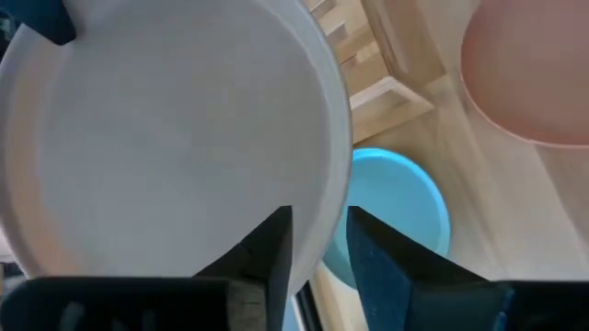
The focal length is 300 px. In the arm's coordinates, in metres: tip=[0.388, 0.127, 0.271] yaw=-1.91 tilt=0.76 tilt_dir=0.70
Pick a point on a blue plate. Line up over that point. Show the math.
Blue plate: at (393, 189)
Where the gripper would land: (468, 186)
Gap right in the picture ~ -0.084 m
Gap up in the picture ~ -0.006 m
Picture right, in the arm's axes = (cos(yaw), sin(yaw)) = (cos(-1.91), sin(-1.91)) = (-0.333, -0.943)
Picture up, in the arm's axes = (-sin(yaw), cos(yaw)) = (0.943, -0.333)
Move = gap right * picture right + gap up * picture up = -0.084 * (-0.333, -0.943) + (-0.006) * (0.943, -0.333) = (0.022, 0.081) m
Target = tip + move = (0.388, 0.127) + (0.022, 0.081) = (0.410, 0.208) m
Distance to move = sqrt(0.022**2 + 0.081**2) = 0.084 m
Lined up to begin with (within 0.02 m)? 0.084 >= 0.02, so no
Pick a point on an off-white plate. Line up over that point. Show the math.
Off-white plate: at (177, 116)
Where the gripper would land: (468, 186)
Gap right in the picture ~ -0.094 m
Gap up in the picture ~ 0.049 m
Picture right, in the arm's axes = (cos(yaw), sin(yaw)) = (cos(-1.91), sin(-1.91)) = (-0.333, -0.943)
Picture up, in the arm's axes = (-sin(yaw), cos(yaw)) = (0.943, -0.333)
Move = gap right * picture right + gap up * picture up = -0.094 * (-0.333, -0.943) + 0.049 * (0.943, -0.333) = (0.078, 0.072) m
Target = tip + move = (0.388, 0.127) + (0.078, 0.072) = (0.466, 0.199) m
Distance to move = sqrt(0.078**2 + 0.072**2) = 0.106 m
Lined up to begin with (within 0.02 m)? 0.106 >= 0.02, so no
